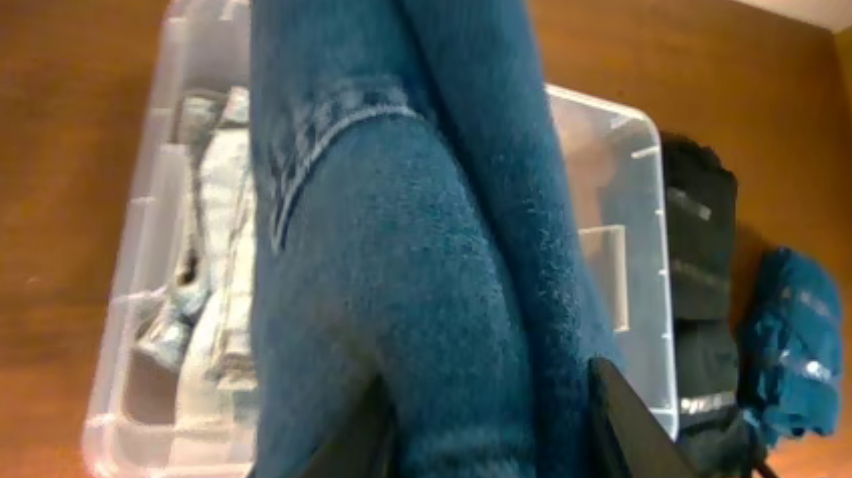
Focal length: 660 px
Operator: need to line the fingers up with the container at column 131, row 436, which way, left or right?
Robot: Pretty sure it's left.
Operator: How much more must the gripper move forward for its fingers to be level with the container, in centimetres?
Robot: 16.0 cm along the approach axis.
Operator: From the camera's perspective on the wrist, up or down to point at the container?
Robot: It's down.
